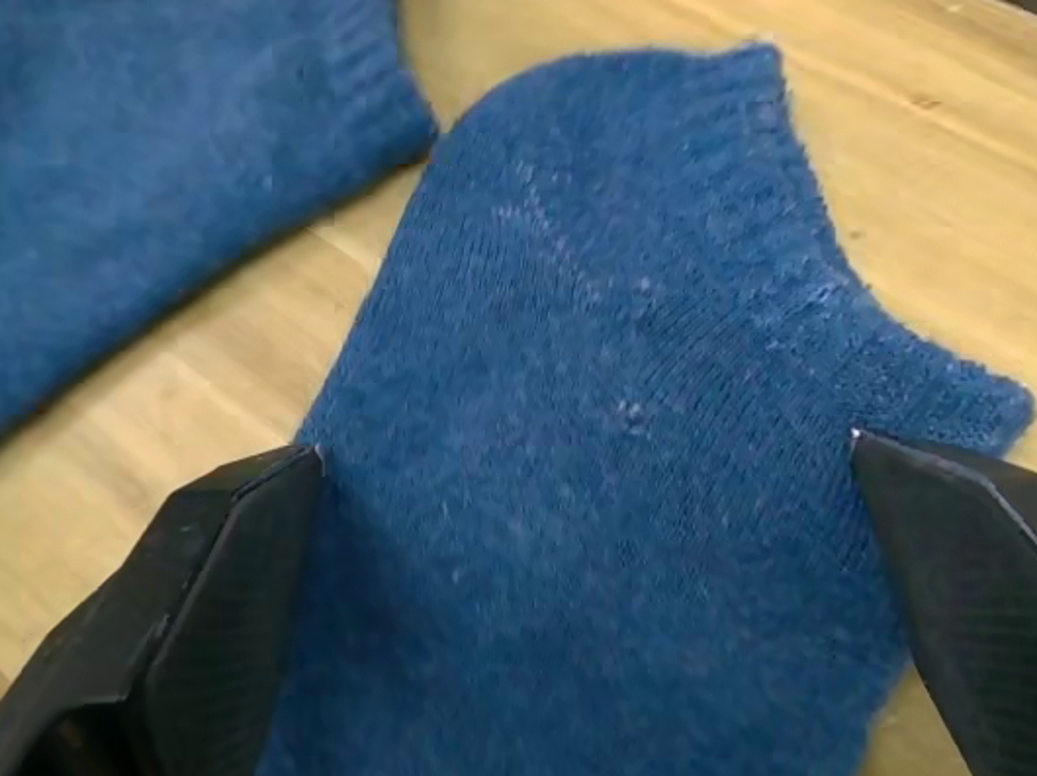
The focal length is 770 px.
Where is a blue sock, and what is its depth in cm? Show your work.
Location: (597, 626)
Edges: (335, 368), (900, 641)
Size in pixels = √((900 − 335)² + (641 − 368)²) = 627 px
Physical size ≈ 8.2 cm
Depth = focal length × physical size / size in pixels = 770 × 8.2 / 627 = 10.1 cm
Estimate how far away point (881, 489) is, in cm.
9.3
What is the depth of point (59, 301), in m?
0.124
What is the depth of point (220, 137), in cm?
13.0
